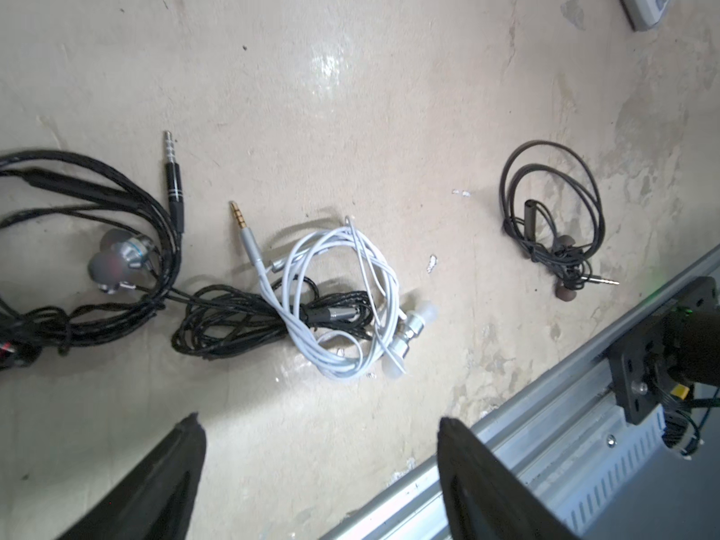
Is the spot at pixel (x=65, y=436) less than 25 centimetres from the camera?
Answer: Yes
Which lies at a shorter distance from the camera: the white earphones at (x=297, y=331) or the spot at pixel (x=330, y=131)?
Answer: The white earphones at (x=297, y=331)
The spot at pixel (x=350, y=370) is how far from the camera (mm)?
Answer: 146 millimetres
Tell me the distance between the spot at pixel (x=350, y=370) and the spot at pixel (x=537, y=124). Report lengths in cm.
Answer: 22.3 centimetres
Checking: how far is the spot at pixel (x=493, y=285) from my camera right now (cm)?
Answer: 22.2 centimetres
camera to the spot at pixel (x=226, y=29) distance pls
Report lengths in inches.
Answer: 5.1 inches
